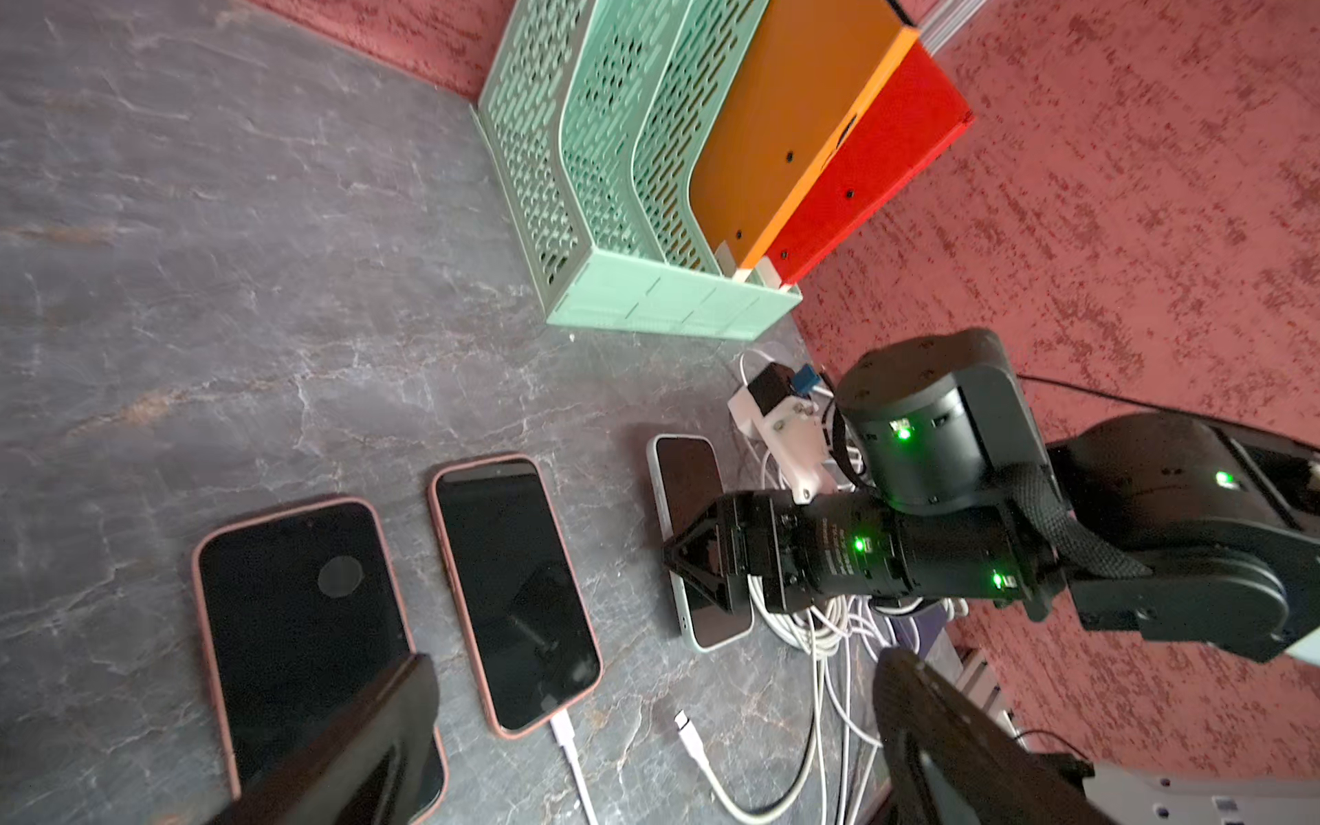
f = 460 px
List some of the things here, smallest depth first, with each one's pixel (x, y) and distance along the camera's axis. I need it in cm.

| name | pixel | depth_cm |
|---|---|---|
| smartphone | [300, 610] | 22.2 |
| white charging cable | [562, 727] | 26.9 |
| smartphone | [531, 639] | 27.9 |
| orange folder | [810, 69] | 38.6 |
| red folder | [918, 114] | 42.5 |
| mint green file organizer | [595, 117] | 48.1 |

